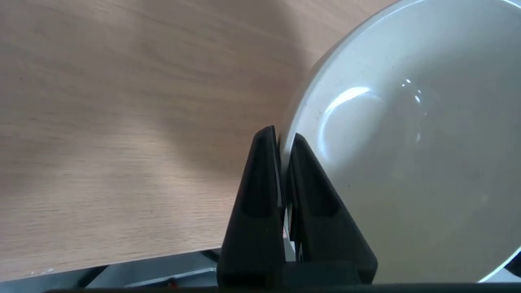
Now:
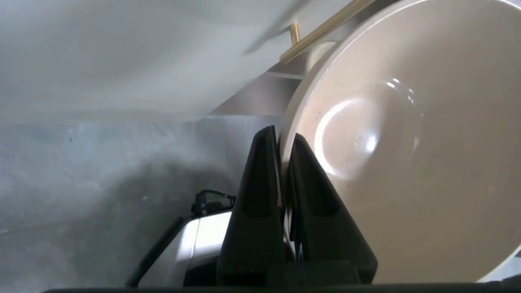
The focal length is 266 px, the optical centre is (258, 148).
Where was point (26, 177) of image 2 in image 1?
out of view
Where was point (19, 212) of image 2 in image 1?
out of view
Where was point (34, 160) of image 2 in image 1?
out of view
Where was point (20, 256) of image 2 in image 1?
out of view
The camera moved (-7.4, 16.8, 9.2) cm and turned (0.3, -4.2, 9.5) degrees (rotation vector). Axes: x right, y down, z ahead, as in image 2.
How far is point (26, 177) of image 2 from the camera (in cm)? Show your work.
In image 1: out of view, so can't triangulate
Depth ≈ 59.0 cm
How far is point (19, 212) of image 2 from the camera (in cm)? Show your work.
In image 1: out of view, so can't triangulate
Depth ≈ 58.2 cm
